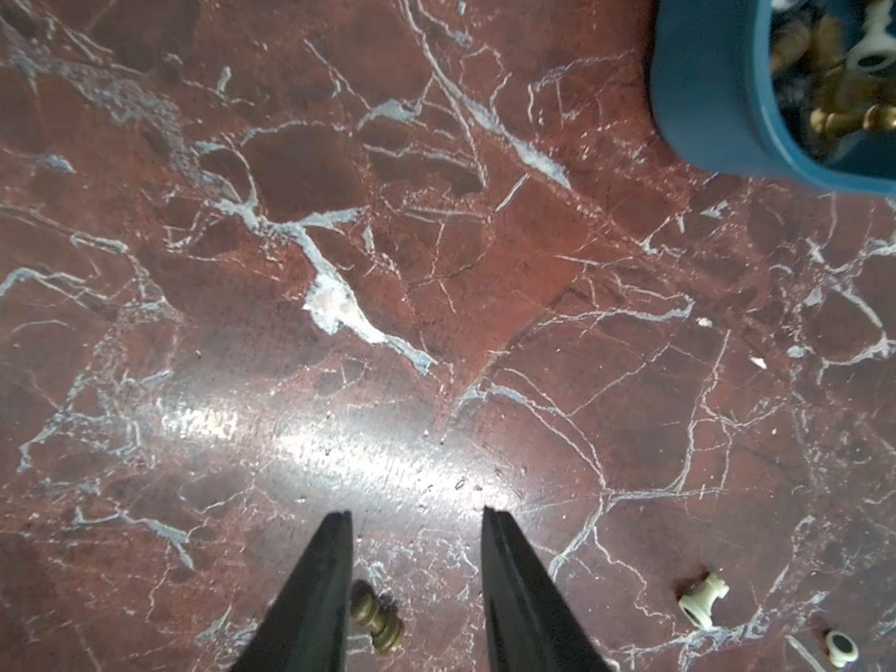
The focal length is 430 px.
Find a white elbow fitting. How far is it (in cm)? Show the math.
Location: (709, 590)
Opposite edges: (689, 618), (726, 584)
Span in the image = √((726 - 689)² + (618 - 584)²) = 50 px
Physical span ≈ 3.1 cm
Distance = focal length × physical span / span in the image = 430 × 3.1 / 50 = 26.7 cm
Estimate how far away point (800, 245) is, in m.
0.246
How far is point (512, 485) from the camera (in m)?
0.225
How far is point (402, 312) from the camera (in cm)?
19.6
